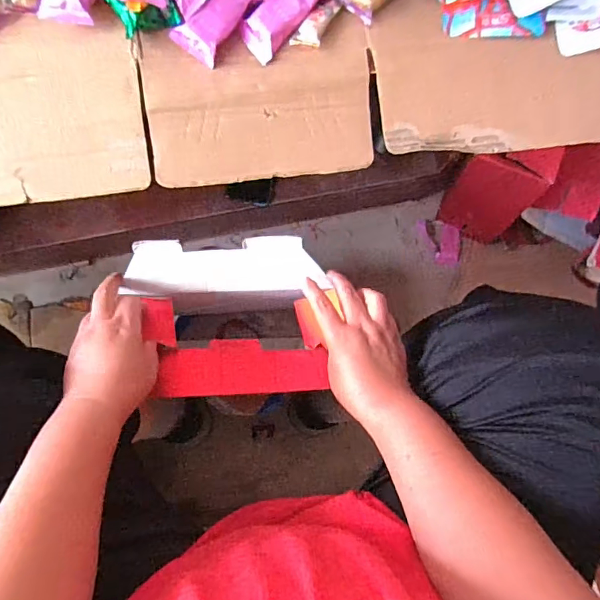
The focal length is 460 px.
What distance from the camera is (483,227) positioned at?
2.820 ft

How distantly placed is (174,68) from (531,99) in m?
0.362

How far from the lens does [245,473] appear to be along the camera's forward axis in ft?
2.278

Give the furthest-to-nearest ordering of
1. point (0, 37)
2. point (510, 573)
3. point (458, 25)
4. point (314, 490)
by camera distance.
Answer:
1. point (314, 490)
2. point (458, 25)
3. point (0, 37)
4. point (510, 573)

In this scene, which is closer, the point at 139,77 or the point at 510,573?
the point at 510,573

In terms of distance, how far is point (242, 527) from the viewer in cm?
41.9

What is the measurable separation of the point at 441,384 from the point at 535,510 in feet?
0.418

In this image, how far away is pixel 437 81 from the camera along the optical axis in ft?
1.567

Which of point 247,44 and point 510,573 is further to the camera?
point 247,44

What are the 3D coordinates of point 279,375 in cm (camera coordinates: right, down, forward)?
(-2.6, 9.4, 55.7)

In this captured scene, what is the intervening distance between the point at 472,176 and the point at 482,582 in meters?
0.619

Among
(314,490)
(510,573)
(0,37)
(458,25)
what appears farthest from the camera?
(314,490)

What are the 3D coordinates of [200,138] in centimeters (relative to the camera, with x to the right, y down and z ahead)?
(-9.9, -15.7, 45.4)

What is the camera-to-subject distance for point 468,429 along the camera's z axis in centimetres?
41.8

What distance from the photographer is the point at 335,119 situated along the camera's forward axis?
1.549ft

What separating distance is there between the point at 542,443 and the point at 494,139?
0.296 meters

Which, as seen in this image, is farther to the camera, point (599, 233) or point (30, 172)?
point (599, 233)

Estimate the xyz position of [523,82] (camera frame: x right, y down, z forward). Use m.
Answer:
(0.228, -0.221, 0.494)

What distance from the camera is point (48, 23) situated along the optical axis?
418mm

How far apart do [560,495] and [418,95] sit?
1.282 feet

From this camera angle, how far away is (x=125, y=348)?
425mm

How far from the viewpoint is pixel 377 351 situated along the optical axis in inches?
18.28

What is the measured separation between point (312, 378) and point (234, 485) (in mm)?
254
